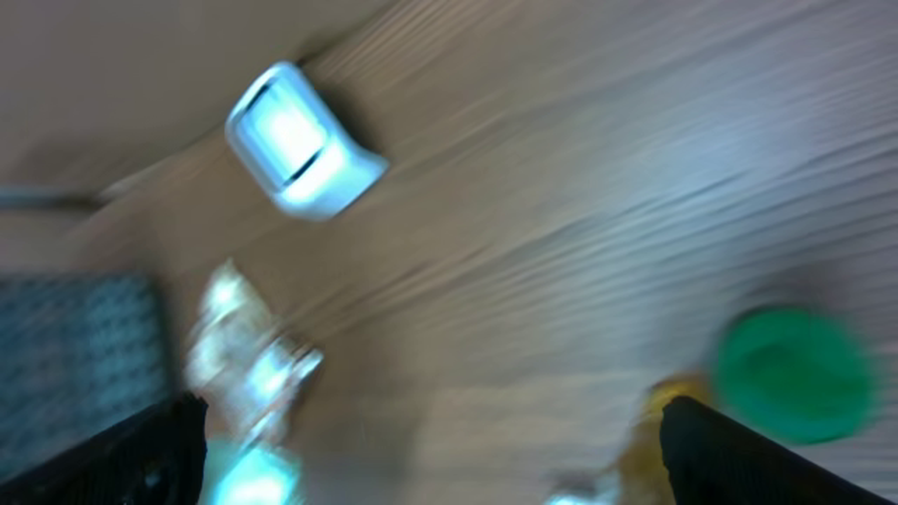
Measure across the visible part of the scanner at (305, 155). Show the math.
True size ≈ 13.9 cm
Edge pixels: (245, 93), (350, 202)
Size in the image = √((350 − 245)² + (202 − 93)²) = 151 px
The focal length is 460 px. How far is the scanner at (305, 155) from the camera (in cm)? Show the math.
Distance from the camera = focal length × true size / size in the image = 460 × 13.9 / 151 = 42.3 cm
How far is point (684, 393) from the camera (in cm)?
31.6
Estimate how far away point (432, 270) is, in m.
0.426
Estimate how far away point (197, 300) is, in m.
0.647
